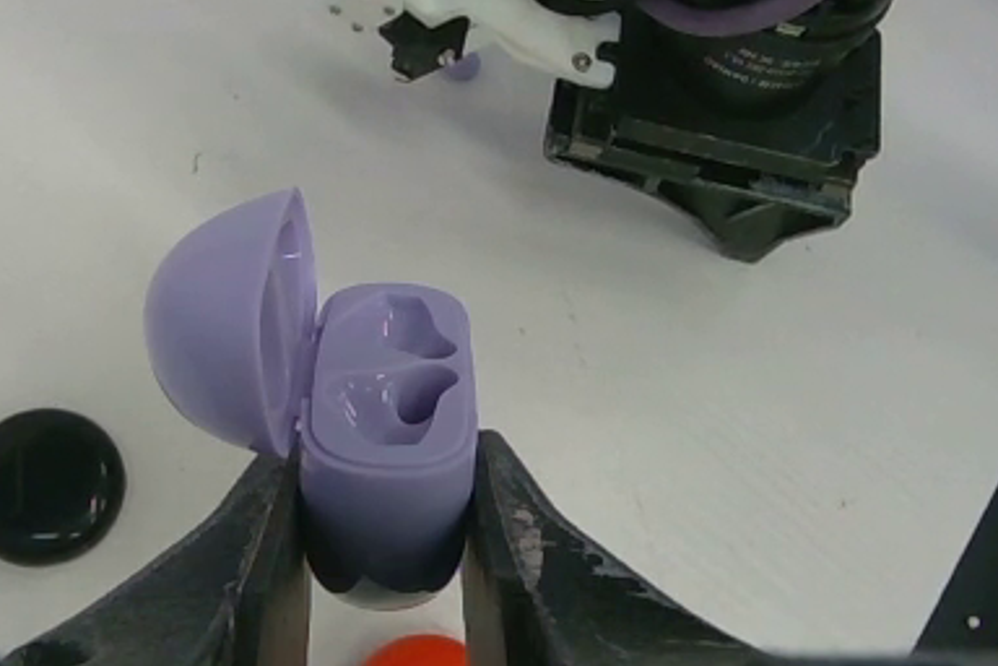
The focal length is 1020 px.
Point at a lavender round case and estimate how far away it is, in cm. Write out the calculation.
Location: (362, 381)
Edges: (208, 222), (461, 529)
Size in pixels = √((461 − 208)² + (529 − 222)²) = 398 px
Physical size ≈ 4.6 cm
Distance from the camera = focal length × physical size / size in pixels = 1020 × 4.6 / 398 = 11.8 cm
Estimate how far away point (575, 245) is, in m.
0.391
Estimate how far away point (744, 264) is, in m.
0.399
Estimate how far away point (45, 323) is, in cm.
34.5
